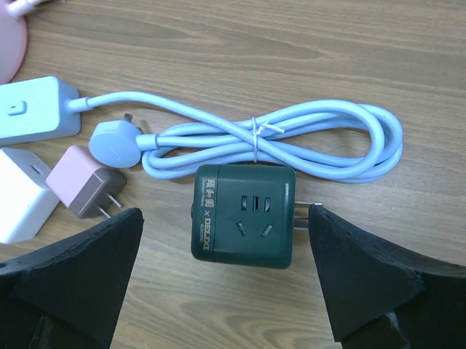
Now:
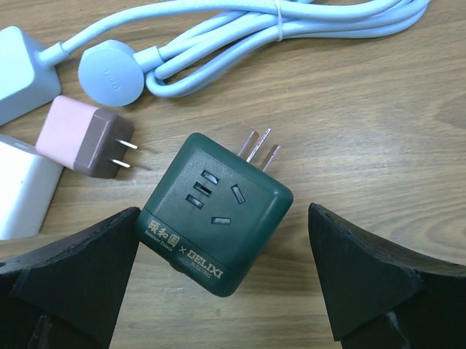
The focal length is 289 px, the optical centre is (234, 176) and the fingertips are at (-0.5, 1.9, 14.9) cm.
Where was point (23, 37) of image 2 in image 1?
[59, 88]
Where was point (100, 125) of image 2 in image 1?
[96, 183]
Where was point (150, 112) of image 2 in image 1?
[142, 175]
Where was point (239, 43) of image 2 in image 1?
[221, 157]
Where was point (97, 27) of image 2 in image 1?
[117, 96]
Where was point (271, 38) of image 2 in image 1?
[248, 159]
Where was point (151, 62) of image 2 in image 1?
[148, 146]
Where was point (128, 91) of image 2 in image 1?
[126, 161]
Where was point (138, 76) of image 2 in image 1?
[136, 153]
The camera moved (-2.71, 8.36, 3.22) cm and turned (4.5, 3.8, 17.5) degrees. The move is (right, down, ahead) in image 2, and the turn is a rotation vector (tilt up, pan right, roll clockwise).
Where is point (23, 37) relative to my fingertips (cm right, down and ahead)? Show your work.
In image 1: (59, 88)
Lens distortion: small
Corrected for the turn = (59, 88) rotated by (-4.5, -3.8, -17.5) degrees = (19, 169)
Shift in y = 169 - 37 = 132 px
Pixels from centre = 169 - 176 = -7 px
Depth = (focal length * move down - pixels from centre * move ahead) / shift = (289 * 8.36 - (-7) * 3.22) / 132 = (2416.04 - (-22.54)) / 132 = 2438.58 / 132 = 18.5 cm
Right of the camera: about -13.7 cm
Down from the camera: about -9.1 cm
Offset = (right, down, depth) - fingertips = (-13.7, -9.1, 18.5) - (-0.5, 1.9, 14.9) = (-13.2, -11.0, 3.6) cm
Would the fingertips close on that exact spot? no
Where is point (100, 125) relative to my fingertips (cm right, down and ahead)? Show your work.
In image 1: (96, 183)
Lens distortion: small
Corrected for the turn = (96, 183) rotated by (-4.5, -3.8, -17.5) degrees = (83, 252)
Shift in y = 252 - 125 = 127 px
Pixels from centre = 252 - 176 = 76 px
Depth = (focal length * move down - pixels from centre * move ahead) / shift = (289 * 8.36 - 76 * 3.22) / 127 = (2416.04 - 244.72) / 127 = 2171.32 / 127 = 17.1 cm
Right of the camera = (x - centre x) * depth / focal length = (100 - 234) * 17.1 / 289 = -7.9 cm
Down from the camera = (y - centre y) * depth / focal length = (125 - 176) * 17.1 / 289 = -3.0 cm
Offset = (right, down, depth) - fingertips = (-7.9, -3.0, 17.1) - (-0.5, 1.9, 14.9) = (-7.4, -4.9, 2.2) cm
Would the fingertips close on that exact spot? no
